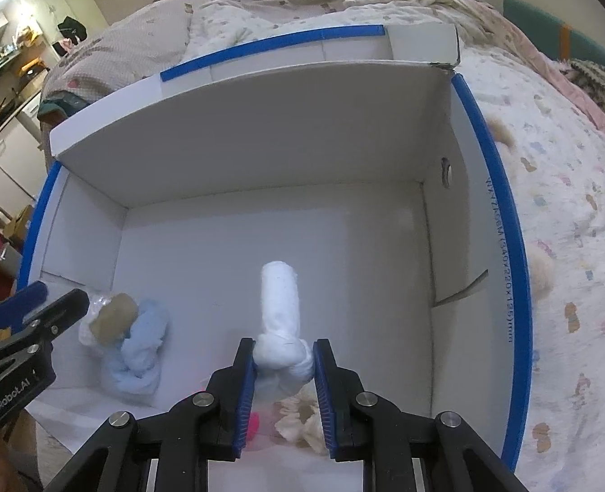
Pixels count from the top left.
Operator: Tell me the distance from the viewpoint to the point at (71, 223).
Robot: 20.4 centimetres
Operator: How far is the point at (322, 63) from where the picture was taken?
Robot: 13.1 centimetres
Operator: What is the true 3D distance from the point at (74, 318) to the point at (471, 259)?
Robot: 23.7 centimetres
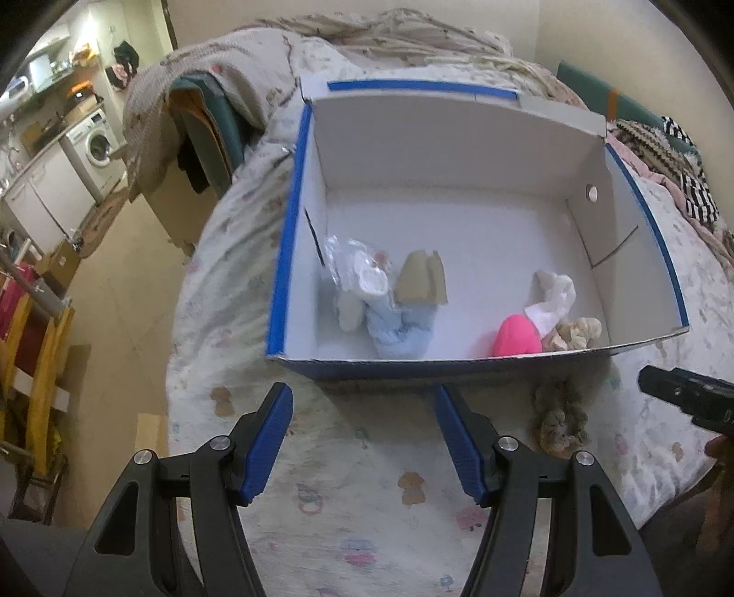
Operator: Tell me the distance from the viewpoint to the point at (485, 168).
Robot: 26.6 centimetres
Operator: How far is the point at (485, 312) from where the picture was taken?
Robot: 25.1 centimetres
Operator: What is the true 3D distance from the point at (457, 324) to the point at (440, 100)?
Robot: 20.8 centimetres
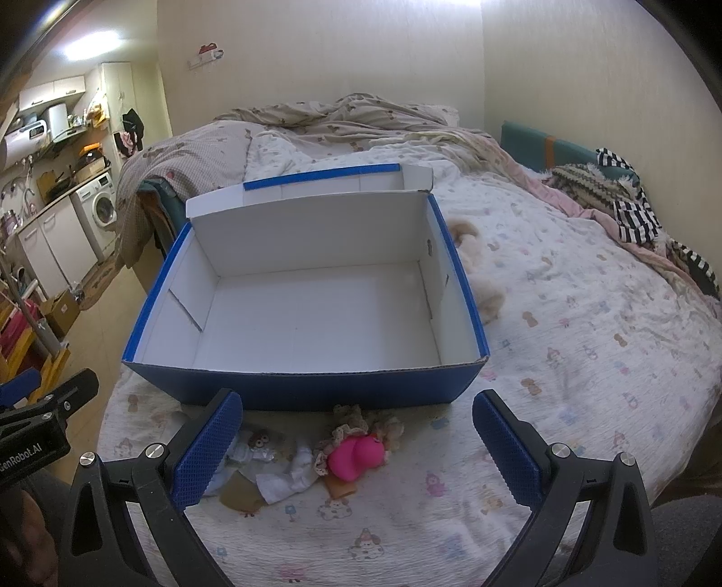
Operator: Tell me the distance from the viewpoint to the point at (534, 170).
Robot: 104.3 centimetres
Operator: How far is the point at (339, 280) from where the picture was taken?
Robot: 40.1 centimetres
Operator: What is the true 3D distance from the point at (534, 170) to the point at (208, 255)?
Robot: 142.9 centimetres
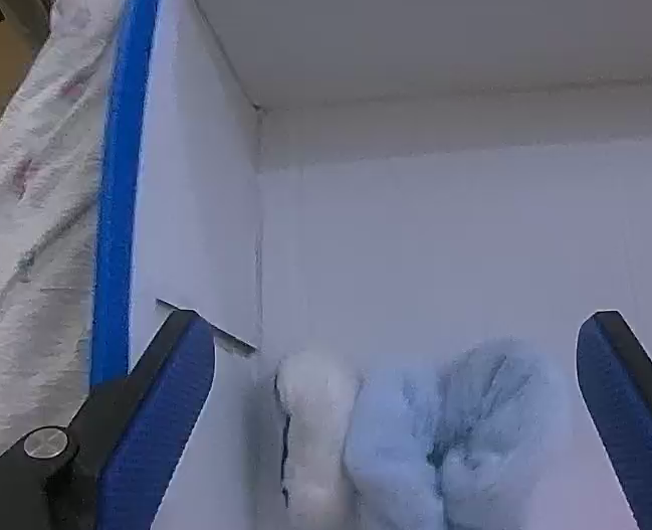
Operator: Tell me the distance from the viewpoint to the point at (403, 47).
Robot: 22.8 centimetres
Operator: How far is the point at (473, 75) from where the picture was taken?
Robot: 24.5 centimetres
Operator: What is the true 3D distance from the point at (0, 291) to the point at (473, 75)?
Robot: 25.1 centimetres
